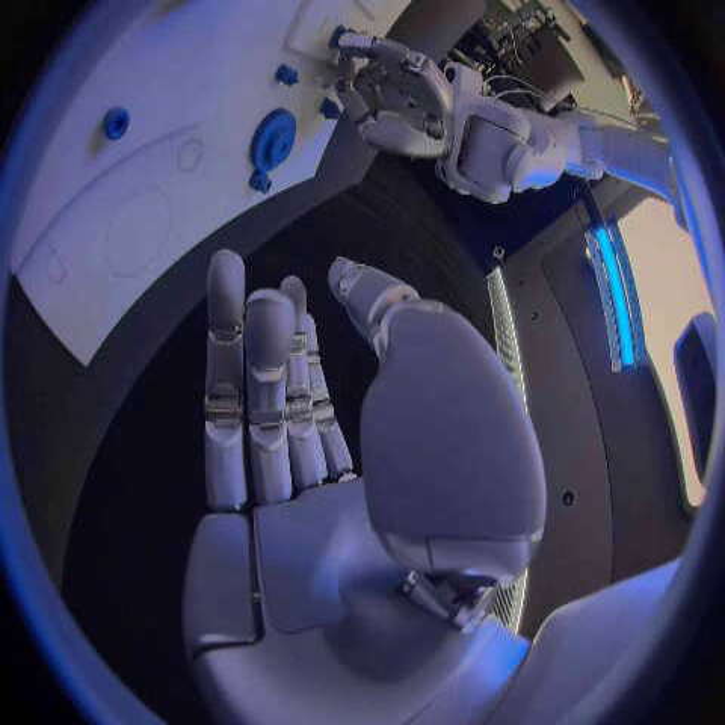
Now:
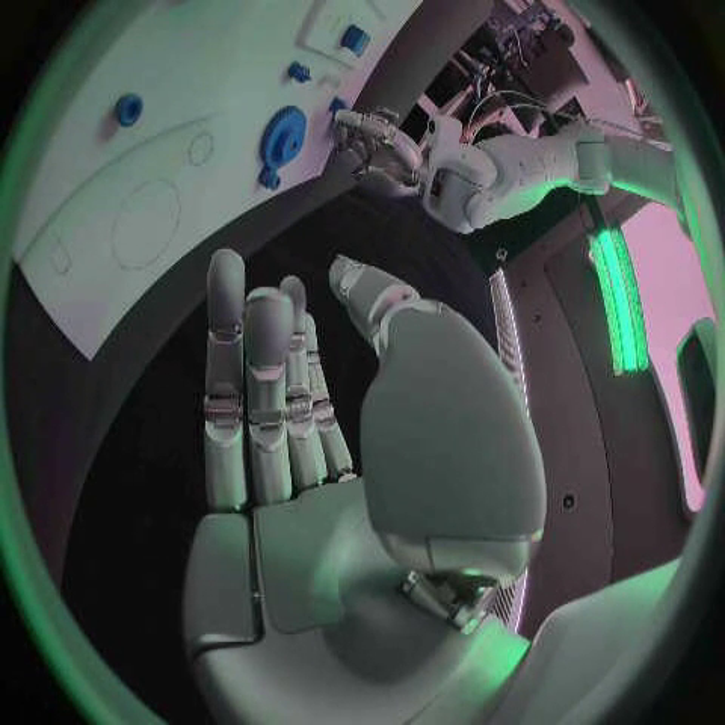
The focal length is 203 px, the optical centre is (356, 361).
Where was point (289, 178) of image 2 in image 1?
[280, 181]
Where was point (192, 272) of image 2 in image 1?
[186, 276]
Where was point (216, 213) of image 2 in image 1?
[208, 218]
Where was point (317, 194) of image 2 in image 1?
[312, 195]
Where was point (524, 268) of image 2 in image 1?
[522, 266]
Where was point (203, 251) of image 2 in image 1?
[195, 255]
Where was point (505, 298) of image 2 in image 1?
[502, 296]
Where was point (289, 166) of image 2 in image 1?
[280, 169]
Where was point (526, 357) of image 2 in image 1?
[524, 356]
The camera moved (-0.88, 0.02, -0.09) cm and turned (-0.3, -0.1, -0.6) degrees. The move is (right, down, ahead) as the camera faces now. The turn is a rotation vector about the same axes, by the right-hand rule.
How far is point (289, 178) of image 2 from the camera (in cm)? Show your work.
Same point in image 1: (280, 181)
Lens distortion: too large to triangulate
Depth by eye ≈ 23.6 cm
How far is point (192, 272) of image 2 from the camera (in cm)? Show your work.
Same point in image 1: (186, 276)
Lens distortion: too large to triangulate
Depth by eye ≈ 18.3 cm
